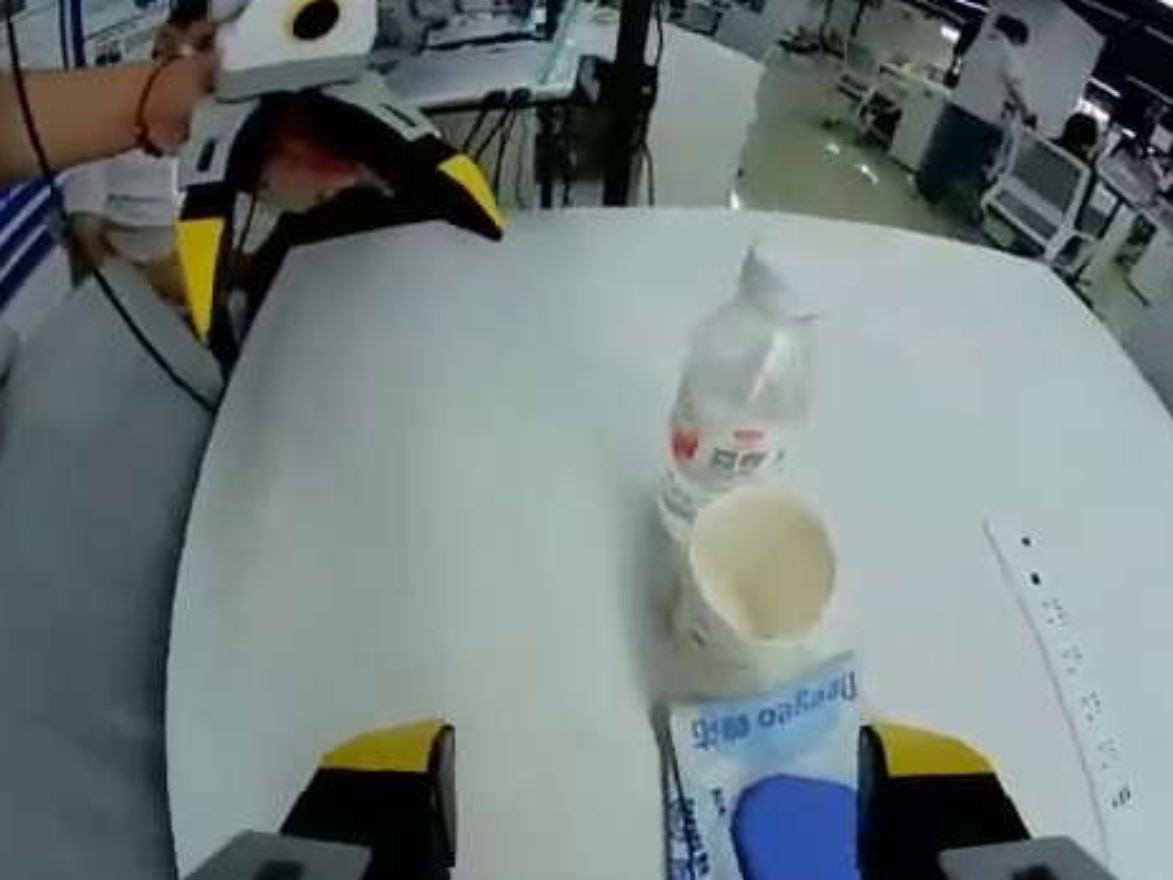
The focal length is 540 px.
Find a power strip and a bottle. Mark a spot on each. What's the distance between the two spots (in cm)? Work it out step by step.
Power strip: pixel (1040, 598), depth ~ 31.5 cm
Bottle: pixel (744, 388), depth ~ 20.9 cm
Offset in the image plane ~ 28.5 cm
Depth offset = 31.5 - 20.9 = 10.6 cm
Total distance = sqrt(offset in the image plane**2 + depth offset**2) = sqrt(28.5**2 + 10.6**2) = 30.4 cm
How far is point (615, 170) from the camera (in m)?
0.610
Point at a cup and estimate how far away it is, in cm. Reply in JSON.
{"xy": [759, 560], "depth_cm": 22.5}
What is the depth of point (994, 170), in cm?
238.1
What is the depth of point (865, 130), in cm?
350.9
